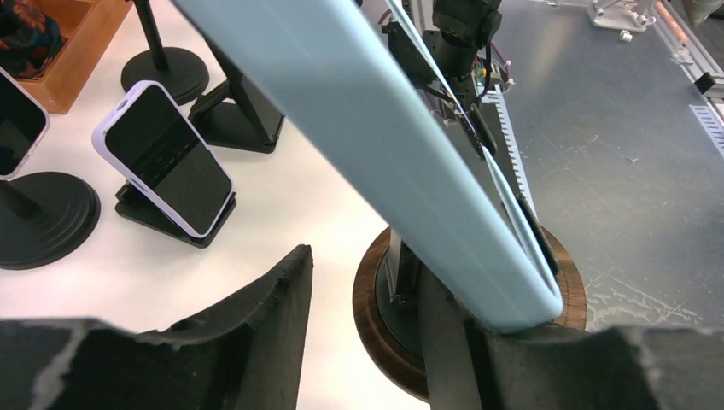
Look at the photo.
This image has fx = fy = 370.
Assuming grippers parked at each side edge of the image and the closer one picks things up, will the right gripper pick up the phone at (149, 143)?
no

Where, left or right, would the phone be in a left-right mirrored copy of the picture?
right

